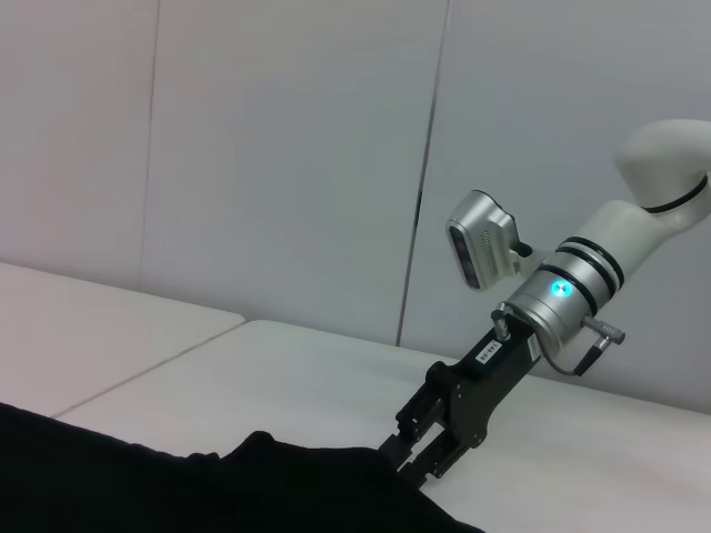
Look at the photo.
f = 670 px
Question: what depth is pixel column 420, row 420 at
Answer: 19.4 in

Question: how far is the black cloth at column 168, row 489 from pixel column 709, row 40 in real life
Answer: 27.0 in

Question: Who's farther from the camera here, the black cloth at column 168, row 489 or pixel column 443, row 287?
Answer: pixel column 443, row 287

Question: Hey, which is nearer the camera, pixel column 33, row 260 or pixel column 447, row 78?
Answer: pixel column 447, row 78

